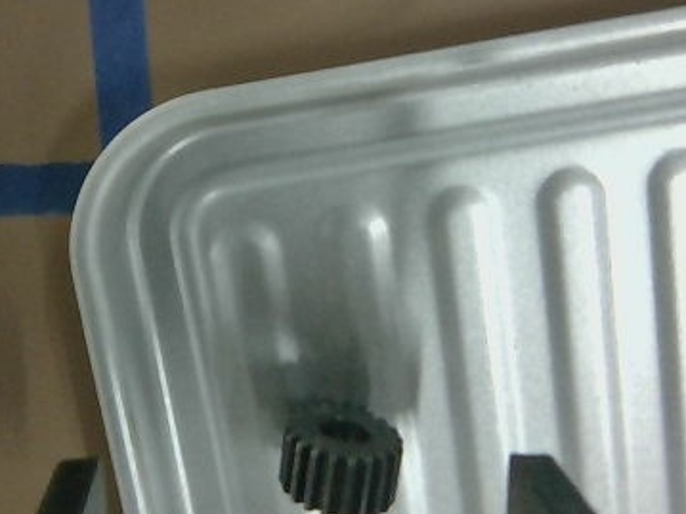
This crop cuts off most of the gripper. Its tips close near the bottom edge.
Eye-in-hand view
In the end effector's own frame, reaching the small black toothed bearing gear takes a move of 0.6 centimetres right, 1.1 centimetres up and 0.6 centimetres back.
